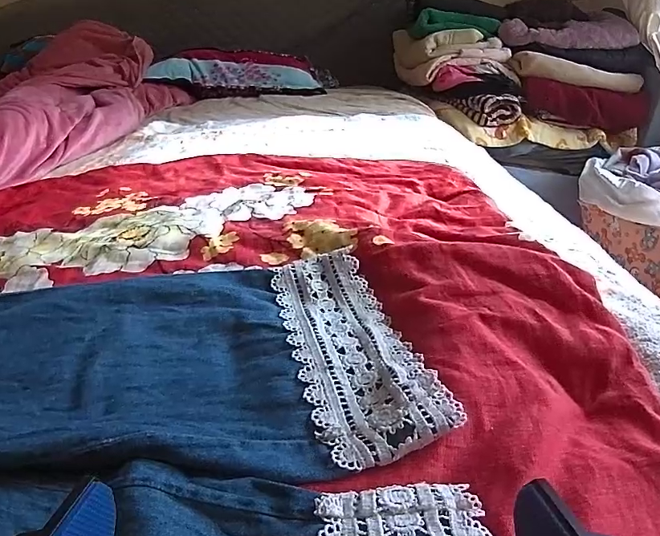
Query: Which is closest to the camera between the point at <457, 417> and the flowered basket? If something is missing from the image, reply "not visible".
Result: The point at <457, 417>.
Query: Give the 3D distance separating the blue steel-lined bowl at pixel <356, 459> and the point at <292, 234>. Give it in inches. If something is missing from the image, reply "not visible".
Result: not visible
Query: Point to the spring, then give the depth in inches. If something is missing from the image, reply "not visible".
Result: not visible
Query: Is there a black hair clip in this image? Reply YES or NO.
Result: NO.
